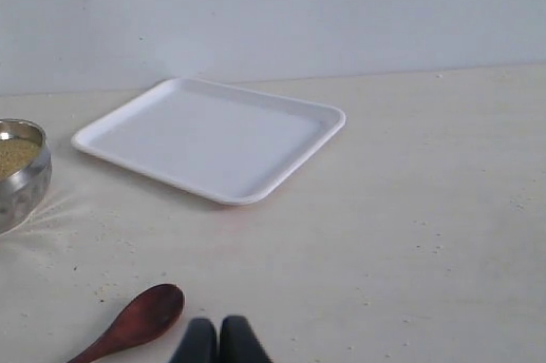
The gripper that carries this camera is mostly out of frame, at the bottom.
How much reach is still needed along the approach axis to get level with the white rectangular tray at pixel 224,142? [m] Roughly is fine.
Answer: 0.44 metres or so.
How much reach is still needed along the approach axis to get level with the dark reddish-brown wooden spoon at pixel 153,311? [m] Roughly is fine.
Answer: 0.22 metres or so.
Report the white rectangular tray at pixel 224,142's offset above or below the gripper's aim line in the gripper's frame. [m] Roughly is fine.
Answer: For the arm to point straight at the white rectangular tray at pixel 224,142, its up/down shift in the end effector's frame is 0.05 metres down.
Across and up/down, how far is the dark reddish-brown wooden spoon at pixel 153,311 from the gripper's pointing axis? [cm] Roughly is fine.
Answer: It's 4 centimetres to the left and 12 centimetres down in the gripper's frame.
